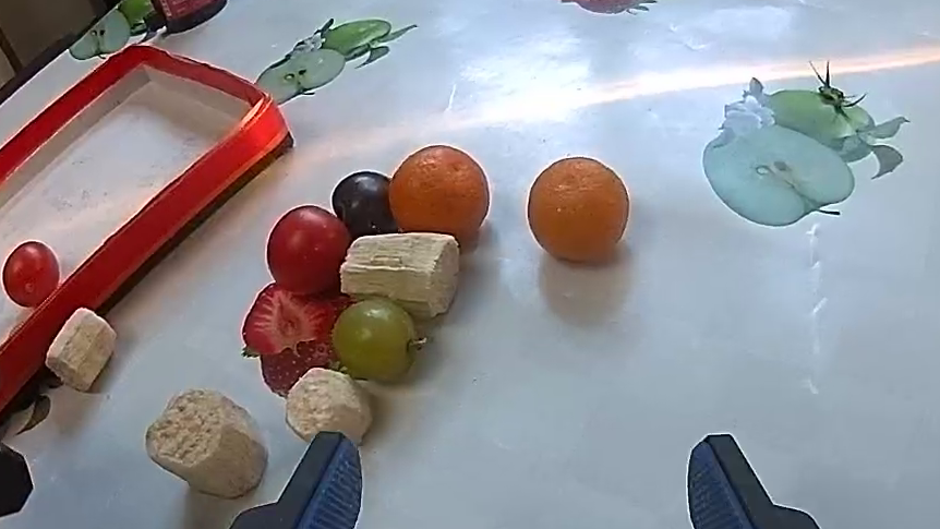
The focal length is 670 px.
I'm wondering how far the orange at (578, 203) is from the tray at (154, 133). (Unit: inches) Leave out the unit.

11.0

For a two-finger grasp, how wide is the orange at (578, 203) (inches)? Leave out the unit.

1.3

Can you tell how far the tray is from the camera (inches)? Leave out the unit.

13.9

